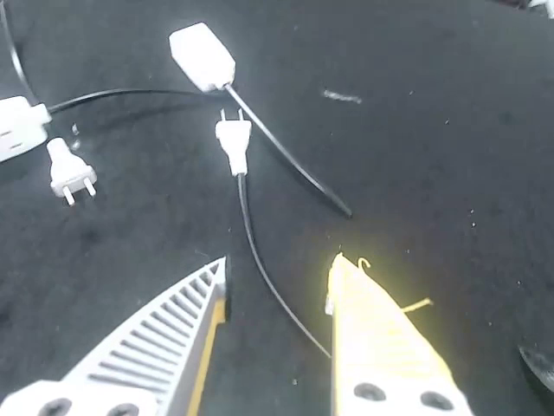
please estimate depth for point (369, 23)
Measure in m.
0.350 metres.
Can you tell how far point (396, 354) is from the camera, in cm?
8.5 centimetres.
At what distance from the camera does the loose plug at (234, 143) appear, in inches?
10.2 inches.
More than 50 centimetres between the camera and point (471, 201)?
No.
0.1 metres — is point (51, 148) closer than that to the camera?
No.
